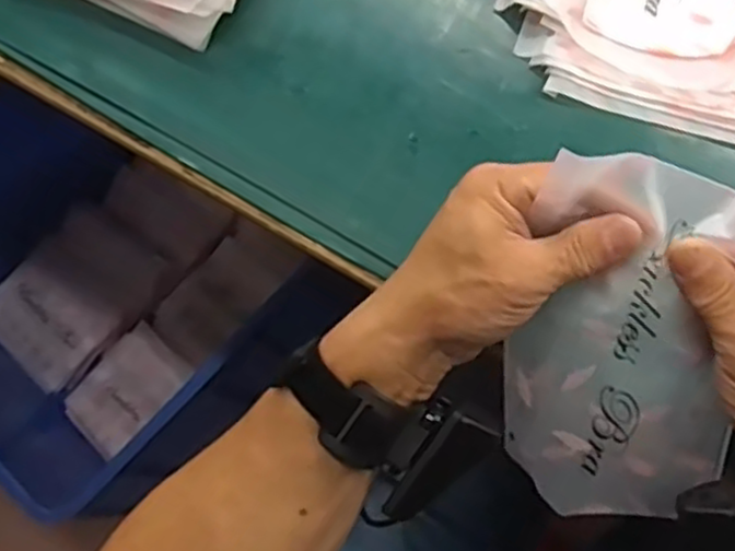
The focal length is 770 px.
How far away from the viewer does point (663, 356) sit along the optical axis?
0.346 m

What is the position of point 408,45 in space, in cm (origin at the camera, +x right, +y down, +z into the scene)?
(2.9, -14.4, 48.5)

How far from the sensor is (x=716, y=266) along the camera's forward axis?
0.317m

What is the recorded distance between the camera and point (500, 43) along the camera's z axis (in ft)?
1.557

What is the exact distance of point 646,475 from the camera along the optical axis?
37.2 centimetres

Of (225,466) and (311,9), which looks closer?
(225,466)

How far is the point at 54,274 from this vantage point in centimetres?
132.4

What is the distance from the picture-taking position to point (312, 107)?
483 millimetres

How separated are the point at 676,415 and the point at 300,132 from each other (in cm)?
27.2

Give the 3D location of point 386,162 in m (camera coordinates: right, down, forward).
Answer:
(0.015, -0.068, 0.467)

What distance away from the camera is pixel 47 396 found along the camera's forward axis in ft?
4.158

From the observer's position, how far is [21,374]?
1.300 m

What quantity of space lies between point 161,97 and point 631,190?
0.298m

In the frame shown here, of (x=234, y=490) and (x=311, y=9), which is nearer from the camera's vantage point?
(x=234, y=490)

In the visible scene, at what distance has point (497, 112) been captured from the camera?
462 mm

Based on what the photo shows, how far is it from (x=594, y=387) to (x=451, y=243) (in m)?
0.098

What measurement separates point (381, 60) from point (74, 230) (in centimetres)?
95.9

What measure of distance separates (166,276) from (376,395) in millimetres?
945

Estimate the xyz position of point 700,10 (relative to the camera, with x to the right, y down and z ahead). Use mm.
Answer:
(205, -164, 441)

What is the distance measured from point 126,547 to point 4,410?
95.9 centimetres
